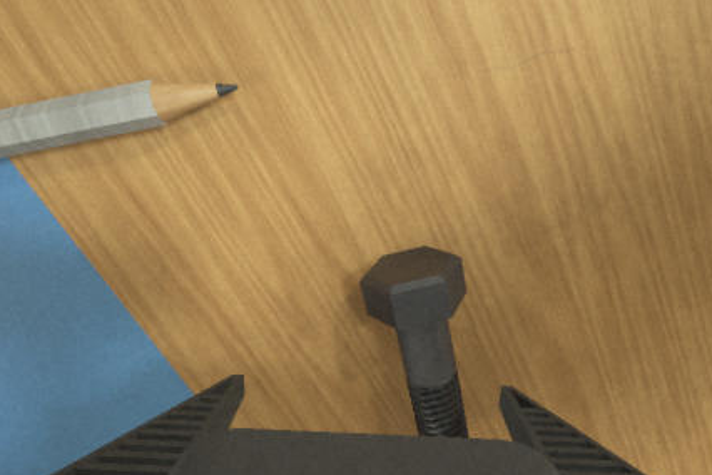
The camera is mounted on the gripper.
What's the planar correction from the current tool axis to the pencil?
left by 0.078 m and up by 0.068 m

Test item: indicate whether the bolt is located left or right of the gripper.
right

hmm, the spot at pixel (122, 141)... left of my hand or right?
left

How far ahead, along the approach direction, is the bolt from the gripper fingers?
0.008 m

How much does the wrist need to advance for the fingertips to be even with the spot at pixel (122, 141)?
0.013 m

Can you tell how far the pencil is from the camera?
0.118 m

